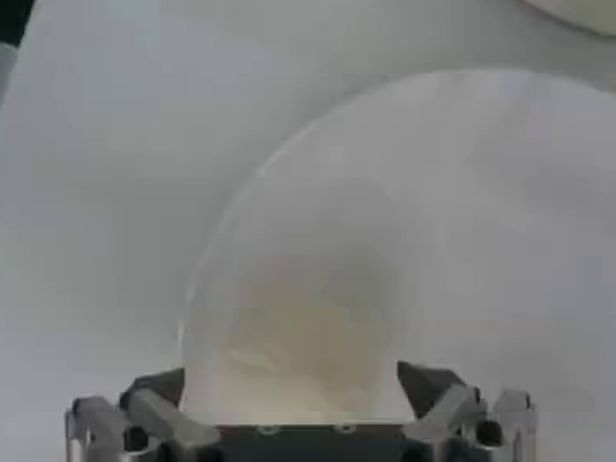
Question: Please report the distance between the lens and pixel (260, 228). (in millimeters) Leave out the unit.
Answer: 270

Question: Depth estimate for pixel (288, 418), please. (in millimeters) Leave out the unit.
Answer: 270

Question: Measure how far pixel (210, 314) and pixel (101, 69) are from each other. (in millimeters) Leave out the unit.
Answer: 151

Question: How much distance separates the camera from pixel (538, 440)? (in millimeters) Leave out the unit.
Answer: 280

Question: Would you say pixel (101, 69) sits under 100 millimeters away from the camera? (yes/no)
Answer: No.

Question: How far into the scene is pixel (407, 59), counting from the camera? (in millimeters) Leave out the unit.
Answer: 299

